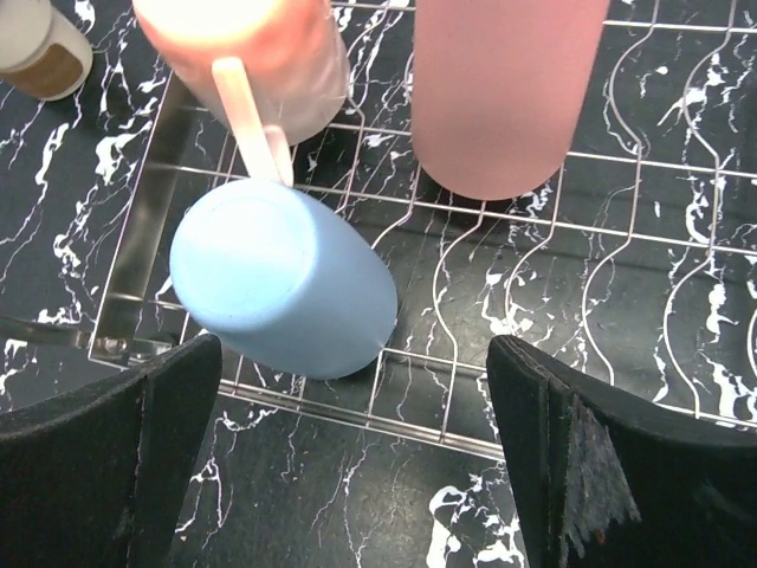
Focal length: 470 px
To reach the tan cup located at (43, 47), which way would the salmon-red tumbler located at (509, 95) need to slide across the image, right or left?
left
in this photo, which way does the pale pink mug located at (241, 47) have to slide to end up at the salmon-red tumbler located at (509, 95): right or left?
right
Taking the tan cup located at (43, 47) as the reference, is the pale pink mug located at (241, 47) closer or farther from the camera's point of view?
closer
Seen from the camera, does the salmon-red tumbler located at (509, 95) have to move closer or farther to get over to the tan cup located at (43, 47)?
farther
